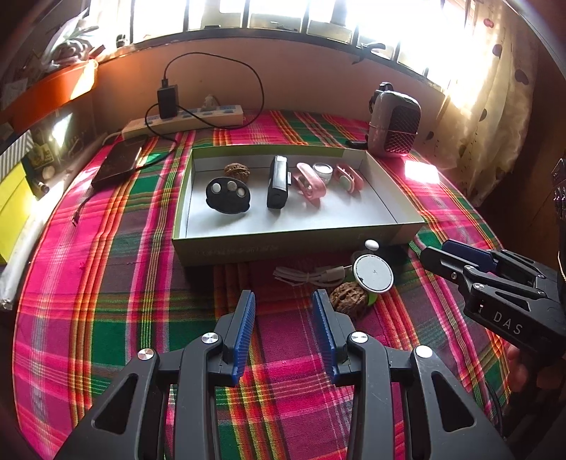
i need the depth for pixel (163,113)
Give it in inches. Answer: Close to 13.0 inches.
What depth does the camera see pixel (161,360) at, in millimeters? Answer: Depth: 67 millimeters.
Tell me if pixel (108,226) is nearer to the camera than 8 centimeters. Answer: no
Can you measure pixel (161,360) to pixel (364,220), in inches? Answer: I'd say 9.1 inches.
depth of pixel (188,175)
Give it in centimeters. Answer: 20.9 centimeters.
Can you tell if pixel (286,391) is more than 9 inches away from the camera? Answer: no
